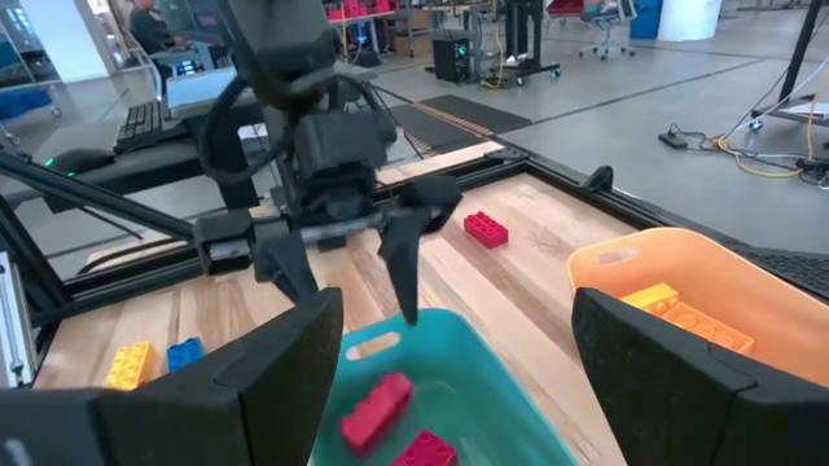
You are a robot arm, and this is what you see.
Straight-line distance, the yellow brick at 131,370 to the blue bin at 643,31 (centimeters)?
~634.7 centimeters
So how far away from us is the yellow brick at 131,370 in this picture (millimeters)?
409 millimeters or so.
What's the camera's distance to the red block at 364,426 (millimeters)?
Estimated at 321 millimeters.
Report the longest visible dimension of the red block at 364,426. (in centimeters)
It measures roughly 6.7 centimeters.
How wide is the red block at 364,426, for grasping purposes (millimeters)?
It measures about 27 millimeters.
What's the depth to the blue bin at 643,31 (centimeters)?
The camera is 524.8 centimeters from the blue bin at 643,31.
